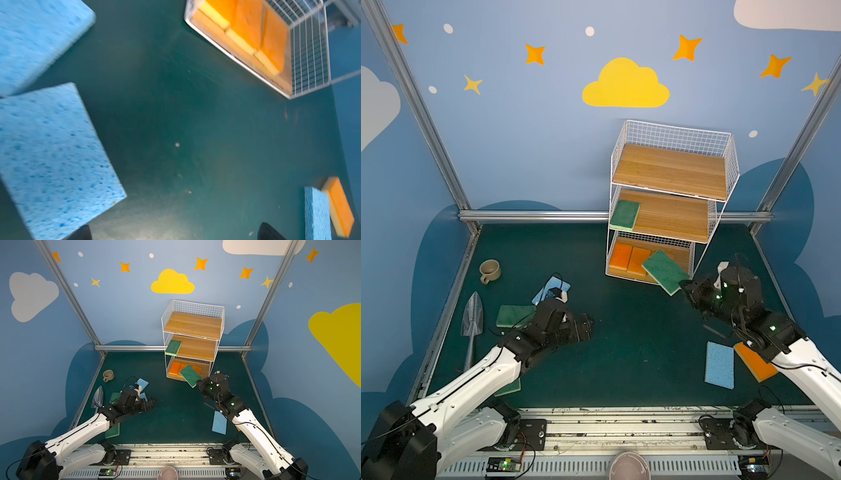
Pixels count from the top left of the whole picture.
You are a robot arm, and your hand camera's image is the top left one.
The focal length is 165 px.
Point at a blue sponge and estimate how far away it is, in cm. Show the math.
Location: (44, 157)
Opposite edges: (17, 95), (86, 222)
Size in pixels = √((86 - 17)² + (222 - 95)²) = 145 px
True size ≈ 11.8 cm
Distance = focal length · true size / size in pixels = 165 · 11.8 / 145 = 13.4 cm
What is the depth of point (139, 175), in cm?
19.0
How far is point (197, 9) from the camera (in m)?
0.25
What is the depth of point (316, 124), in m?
0.44
